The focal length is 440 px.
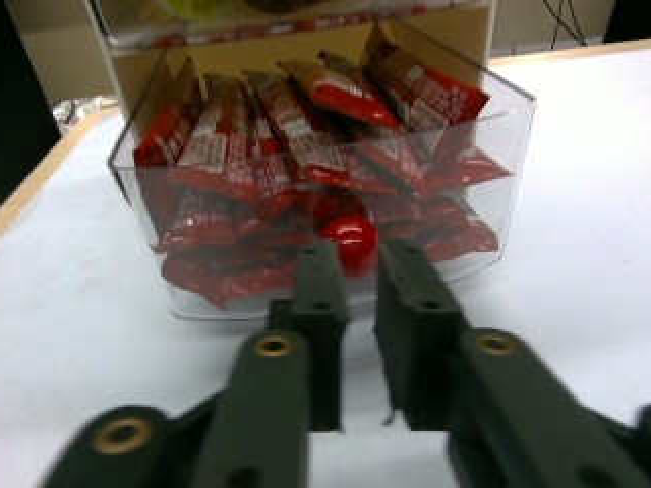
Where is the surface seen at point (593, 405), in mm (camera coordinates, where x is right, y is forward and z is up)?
(84, 139, -51)

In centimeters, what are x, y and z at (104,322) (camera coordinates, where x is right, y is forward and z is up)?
(-9.3, 18.5, -3.3)

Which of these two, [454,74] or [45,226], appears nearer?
[454,74]

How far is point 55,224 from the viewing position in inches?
9.80

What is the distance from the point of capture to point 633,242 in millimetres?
196

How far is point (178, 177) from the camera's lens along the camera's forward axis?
0.128 meters

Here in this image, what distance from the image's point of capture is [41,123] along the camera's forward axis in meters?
1.283

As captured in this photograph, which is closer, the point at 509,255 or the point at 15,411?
the point at 15,411

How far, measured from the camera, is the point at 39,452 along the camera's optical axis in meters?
0.141

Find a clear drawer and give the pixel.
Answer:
(198, 295)

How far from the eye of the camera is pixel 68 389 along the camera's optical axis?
160 mm

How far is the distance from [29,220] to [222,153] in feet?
0.574

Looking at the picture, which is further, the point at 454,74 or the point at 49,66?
the point at 49,66

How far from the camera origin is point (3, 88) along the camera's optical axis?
1160 millimetres

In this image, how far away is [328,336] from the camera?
0.076 meters

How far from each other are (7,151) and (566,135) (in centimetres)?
137.1

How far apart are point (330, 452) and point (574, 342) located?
9.5 cm

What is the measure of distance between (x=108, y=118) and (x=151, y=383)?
0.300 metres
